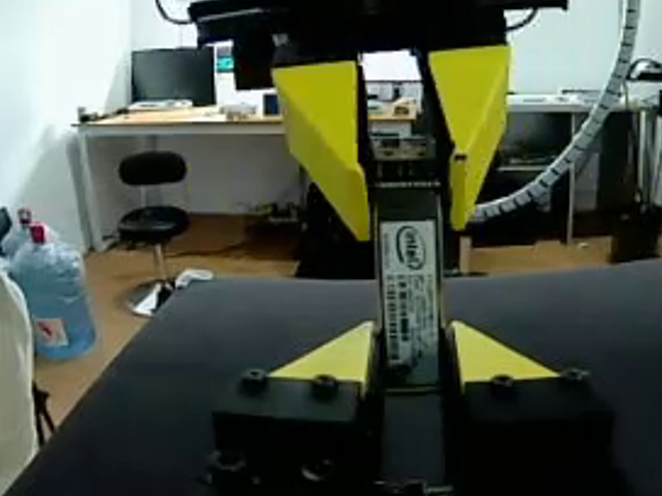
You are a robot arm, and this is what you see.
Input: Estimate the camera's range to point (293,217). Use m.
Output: Approximately 3.149 metres
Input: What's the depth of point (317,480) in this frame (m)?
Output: Approximately 0.079 metres
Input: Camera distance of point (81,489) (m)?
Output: Approximately 0.294 metres
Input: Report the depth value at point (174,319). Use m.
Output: Approximately 0.530 metres
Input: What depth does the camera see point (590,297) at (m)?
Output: Approximately 0.500 metres
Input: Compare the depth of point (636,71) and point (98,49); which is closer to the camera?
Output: Point (636,71)
